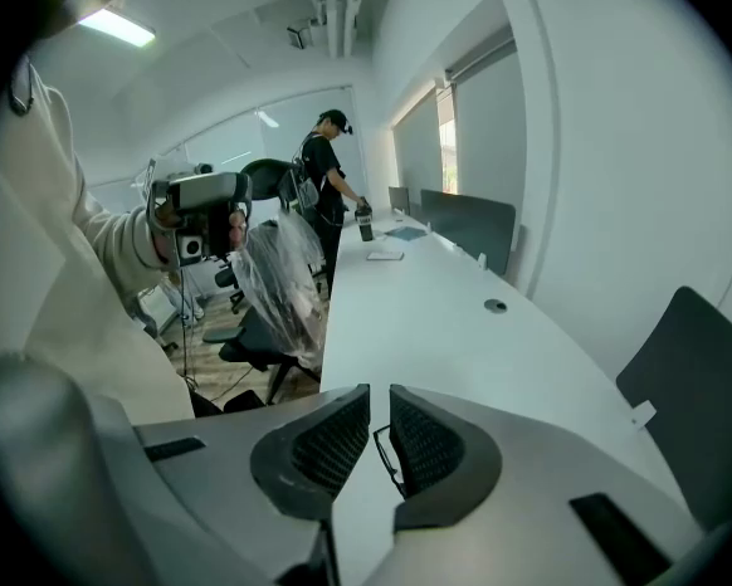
(1) Work out how far the spot at (376, 278) is from the camera's viewpoint. (Unit: metres) Tell me briefly.
Solution: 0.70 meters.
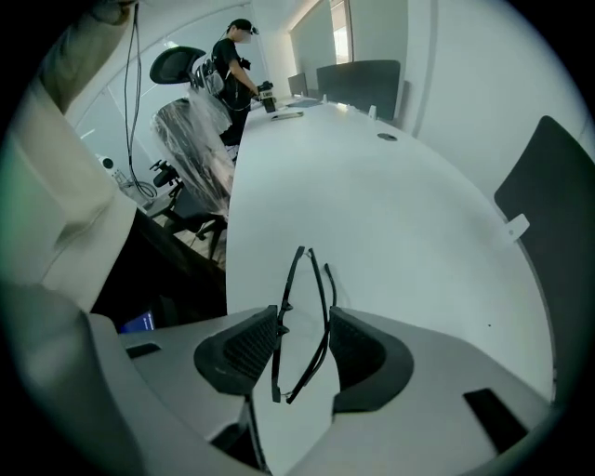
(2) Work out how far the spot at (359, 219) is from the camera's viewpoint. (Unit: metres) Tell me briefly.
Solution: 0.20 meters.
